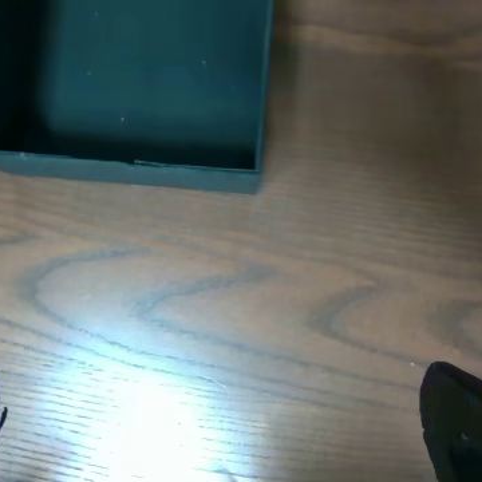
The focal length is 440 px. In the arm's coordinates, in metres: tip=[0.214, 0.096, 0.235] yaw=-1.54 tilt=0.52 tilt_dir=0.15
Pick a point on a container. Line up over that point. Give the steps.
Container: pixel (118, 93)
Spot straight below the gripper: (225, 310)
Offset right in the picture ≈ -0.088 m
Offset up in the picture ≈ 0.175 m
Picture right, in the arm's axes = (cos(yaw), sin(yaw)) = (cos(-1.54), sin(-1.54)) = (0.031, -1.000)
Picture up, in the arm's axes = (-sin(yaw), cos(yaw)) = (1.000, 0.031)
Move = offset right · picture right + offset up · picture up = -0.088 · (0.031, -1.000) + 0.175 · (1.000, 0.031) = (0.172, 0.093) m
New position = tip + move = (0.214, 0.096) + (0.172, 0.093) = (0.386, 0.189) m
Distance to move = √(0.172² + 0.093²) = 0.196 m
Already lined up (within 0.02 m)? 0.196 ≥ 0.02, so no
